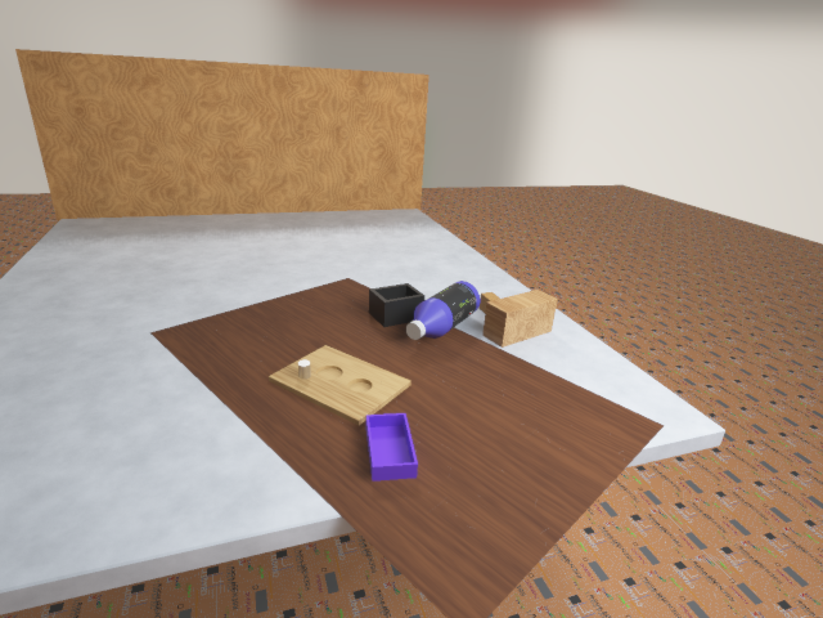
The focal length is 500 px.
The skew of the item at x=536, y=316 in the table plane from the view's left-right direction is 34°.
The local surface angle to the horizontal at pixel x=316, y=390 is 1°.
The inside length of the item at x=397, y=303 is 0.069 m.
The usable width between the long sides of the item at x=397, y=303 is 0.052 m.
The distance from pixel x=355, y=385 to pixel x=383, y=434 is 0.121 m.
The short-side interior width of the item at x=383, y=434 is 0.045 m.
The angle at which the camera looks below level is 25°.
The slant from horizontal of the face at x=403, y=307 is 89°.
